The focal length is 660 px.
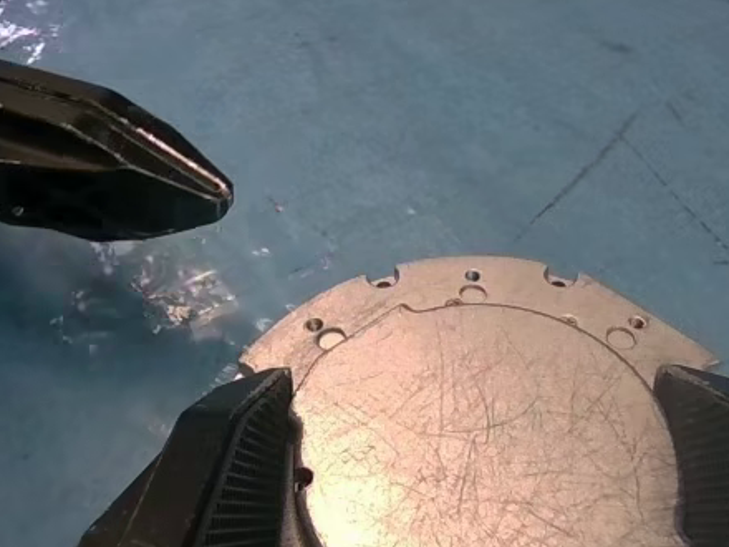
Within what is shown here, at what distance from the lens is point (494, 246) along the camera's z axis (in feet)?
0.626

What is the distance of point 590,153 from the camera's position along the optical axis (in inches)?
8.49

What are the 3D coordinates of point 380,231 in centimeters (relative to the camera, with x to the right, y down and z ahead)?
(0.5, -1.2, 19.7)

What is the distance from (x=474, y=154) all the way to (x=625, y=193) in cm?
5.0

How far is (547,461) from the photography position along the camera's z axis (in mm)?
94

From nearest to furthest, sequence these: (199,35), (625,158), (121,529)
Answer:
(121,529), (625,158), (199,35)

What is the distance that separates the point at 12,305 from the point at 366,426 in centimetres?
12.8

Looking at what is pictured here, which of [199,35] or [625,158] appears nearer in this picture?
[625,158]

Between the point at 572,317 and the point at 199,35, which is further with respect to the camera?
the point at 199,35

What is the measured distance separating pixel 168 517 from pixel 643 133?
0.207 m

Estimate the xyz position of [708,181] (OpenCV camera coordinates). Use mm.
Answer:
(110, -29, 204)

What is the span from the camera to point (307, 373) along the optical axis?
0.365 ft

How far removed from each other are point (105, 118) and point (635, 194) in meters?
0.151

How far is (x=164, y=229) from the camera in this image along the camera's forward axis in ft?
0.503

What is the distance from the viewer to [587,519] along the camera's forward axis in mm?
88

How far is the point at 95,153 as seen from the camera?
5.59 inches

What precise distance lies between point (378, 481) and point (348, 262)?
101mm

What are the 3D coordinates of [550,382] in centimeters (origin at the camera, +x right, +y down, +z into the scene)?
(3.0, 1.8, 10.4)

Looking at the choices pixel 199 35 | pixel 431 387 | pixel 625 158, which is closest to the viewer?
pixel 431 387

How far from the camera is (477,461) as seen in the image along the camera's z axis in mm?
95

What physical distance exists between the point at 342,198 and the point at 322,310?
89 millimetres

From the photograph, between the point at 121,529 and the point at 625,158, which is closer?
the point at 121,529

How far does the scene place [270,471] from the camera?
0.297 feet
